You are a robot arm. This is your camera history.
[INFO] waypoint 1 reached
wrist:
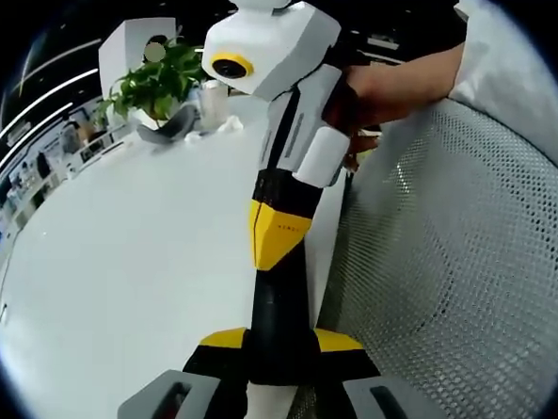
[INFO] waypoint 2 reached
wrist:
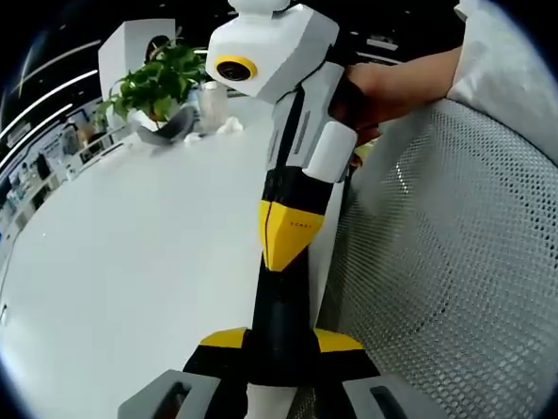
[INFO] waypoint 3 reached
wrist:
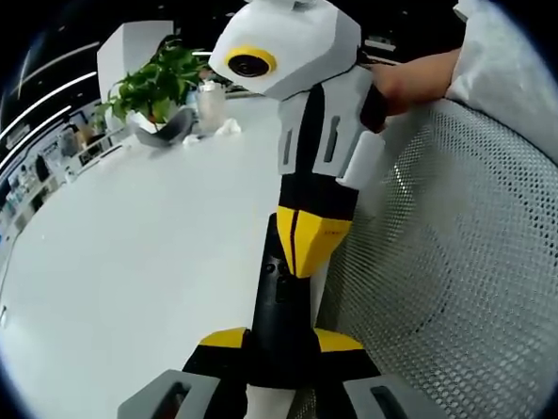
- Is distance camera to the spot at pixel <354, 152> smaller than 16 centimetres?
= Yes.
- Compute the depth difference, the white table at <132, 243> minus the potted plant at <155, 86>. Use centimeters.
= -19.3
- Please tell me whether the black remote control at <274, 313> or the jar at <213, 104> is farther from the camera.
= jar
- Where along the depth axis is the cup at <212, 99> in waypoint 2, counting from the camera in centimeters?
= 44.2
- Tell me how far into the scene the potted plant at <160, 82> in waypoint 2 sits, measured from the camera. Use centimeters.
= 38.5
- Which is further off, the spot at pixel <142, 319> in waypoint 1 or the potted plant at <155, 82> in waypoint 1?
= potted plant at <155, 82> in waypoint 1
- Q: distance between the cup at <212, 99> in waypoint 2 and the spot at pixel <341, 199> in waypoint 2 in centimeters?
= 42.8
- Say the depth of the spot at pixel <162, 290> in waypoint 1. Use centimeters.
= 14.5
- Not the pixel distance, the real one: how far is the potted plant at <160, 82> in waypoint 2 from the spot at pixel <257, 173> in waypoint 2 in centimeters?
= 42.3
